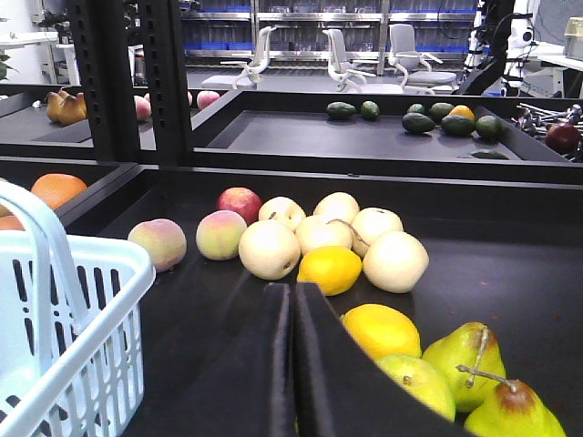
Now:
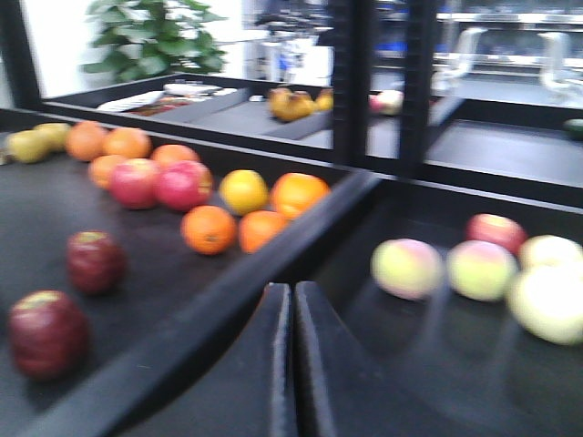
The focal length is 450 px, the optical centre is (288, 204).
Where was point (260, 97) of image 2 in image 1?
[39, 102]
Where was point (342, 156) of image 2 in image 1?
[108, 152]
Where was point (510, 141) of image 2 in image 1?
[281, 125]
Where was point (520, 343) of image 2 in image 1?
[247, 287]
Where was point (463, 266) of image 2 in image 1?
[202, 233]
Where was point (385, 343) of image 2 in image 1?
hidden
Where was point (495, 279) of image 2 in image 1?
[227, 239]
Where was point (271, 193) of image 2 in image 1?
hidden
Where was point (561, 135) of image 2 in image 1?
[323, 116]
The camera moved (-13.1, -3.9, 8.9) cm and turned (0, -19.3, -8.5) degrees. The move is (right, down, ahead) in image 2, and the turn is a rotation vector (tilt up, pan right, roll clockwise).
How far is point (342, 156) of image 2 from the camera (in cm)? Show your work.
Match in image 1: (108, 152)
Lens distortion: small
Corrected for the turn = (108, 152) rotated by (0, 19.3, 8.5) degrees = (277, 142)
Disparity in x = 277 − 342 = -65 px
Pixels from centre = 277 − 288 = -11 px
Depth = (focal length × move right − pixels from centre × move ahead) / disparity = (450 × (-13.1) − (-11) × 8.9) / (-65) = (-5895 − (-97.9)) / (-65) = -5797.1 / (-65) = 89.2 cm
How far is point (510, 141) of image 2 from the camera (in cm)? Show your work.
Match in image 1: (281, 125)
Lens distortion: small
Corrected for the turn = (281, 125) rotated by (0, 19.3, 8.5) degrees = (450, 132)
Disparity in x = 450 − 510 = -60 px
Pixels from centre = 450 − 288 = 162 px
Depth = (focal length × move right − pixels from centre × move ahead) / disparity = (450 × (-13.1) − 162 × 8.9) / (-60) = (-5895 − 1441.8) / (-60) = -7336.8 / (-60) = 122.3 cm
